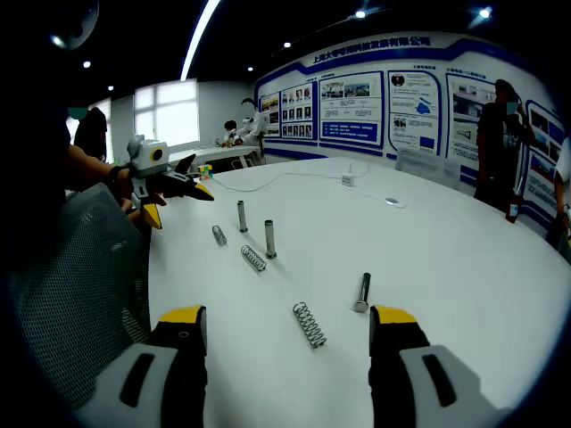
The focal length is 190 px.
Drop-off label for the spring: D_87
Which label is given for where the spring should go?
D_87
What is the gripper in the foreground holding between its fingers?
Nothing, it's empty.
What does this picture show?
An open gripper faces a white table with small metal springs and pins on it, in a room with another robot arm at the left and blue-and-white display boards on the wall.
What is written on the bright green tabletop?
The tabletop is white, not green.
Estimate the distance between the camera and the wall posters at x=366, y=99. Measure in feet.
6ft
